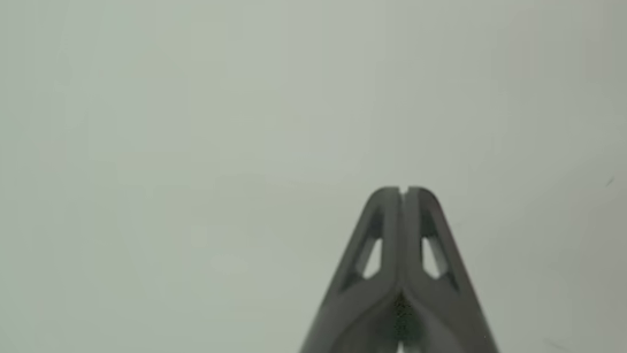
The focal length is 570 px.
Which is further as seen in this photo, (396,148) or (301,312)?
(301,312)

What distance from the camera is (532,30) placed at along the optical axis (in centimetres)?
52.1

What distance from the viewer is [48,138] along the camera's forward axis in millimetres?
636

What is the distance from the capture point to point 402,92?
56.9 centimetres

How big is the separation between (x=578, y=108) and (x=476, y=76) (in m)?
0.118

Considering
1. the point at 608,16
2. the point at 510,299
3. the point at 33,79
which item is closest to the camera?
the point at 608,16

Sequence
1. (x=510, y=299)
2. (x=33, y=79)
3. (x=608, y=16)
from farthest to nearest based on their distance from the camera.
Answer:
(x=510, y=299), (x=33, y=79), (x=608, y=16)

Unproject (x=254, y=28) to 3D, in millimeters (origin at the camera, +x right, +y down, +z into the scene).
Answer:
(-56, -142, 550)

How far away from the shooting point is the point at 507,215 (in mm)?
642

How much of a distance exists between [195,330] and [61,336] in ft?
0.568

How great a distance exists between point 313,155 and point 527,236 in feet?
0.906

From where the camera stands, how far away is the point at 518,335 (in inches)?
29.39

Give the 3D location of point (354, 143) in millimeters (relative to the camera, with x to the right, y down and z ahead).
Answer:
(43, -37, 606)

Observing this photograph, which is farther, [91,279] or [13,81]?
[91,279]

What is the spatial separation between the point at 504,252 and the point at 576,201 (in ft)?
0.355

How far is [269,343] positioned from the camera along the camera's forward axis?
784 mm

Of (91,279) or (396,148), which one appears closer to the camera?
(396,148)

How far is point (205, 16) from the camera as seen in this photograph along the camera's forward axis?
548mm

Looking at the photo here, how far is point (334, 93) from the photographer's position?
578 millimetres

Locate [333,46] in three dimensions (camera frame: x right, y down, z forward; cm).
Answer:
(1.8, -12.7, 55.0)

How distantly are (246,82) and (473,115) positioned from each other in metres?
0.234

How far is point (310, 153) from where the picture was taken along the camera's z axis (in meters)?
0.619

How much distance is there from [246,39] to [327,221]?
0.228 m
